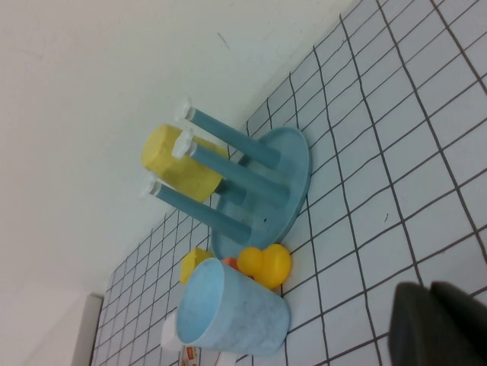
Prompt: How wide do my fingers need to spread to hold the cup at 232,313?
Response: approximately 6.1 cm

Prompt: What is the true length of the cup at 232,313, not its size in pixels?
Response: approximately 9.4 cm

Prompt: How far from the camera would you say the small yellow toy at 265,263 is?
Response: approximately 41.5 cm

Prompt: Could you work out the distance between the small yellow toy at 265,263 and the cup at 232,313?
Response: approximately 7.5 cm

